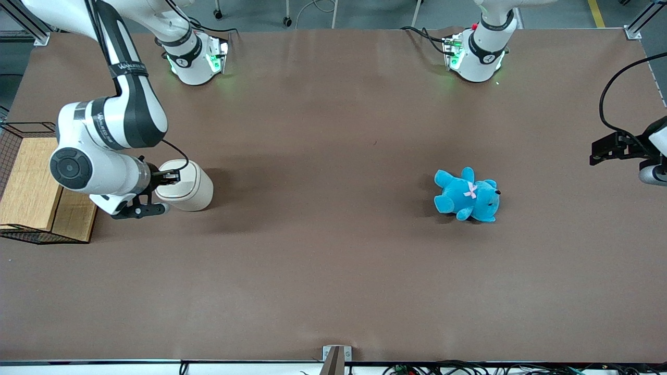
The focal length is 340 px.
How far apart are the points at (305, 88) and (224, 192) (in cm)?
47.8
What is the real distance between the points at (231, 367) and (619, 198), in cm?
130.1
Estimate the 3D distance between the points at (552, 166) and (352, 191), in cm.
67.6
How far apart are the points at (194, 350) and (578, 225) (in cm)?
122.0
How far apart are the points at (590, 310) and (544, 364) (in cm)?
21.4
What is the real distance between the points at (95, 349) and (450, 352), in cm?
99.9
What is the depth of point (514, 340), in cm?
96.4
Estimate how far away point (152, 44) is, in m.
1.365
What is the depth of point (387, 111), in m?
1.241
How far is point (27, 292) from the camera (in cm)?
103.0
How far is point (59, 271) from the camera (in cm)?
105.3
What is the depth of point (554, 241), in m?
1.061
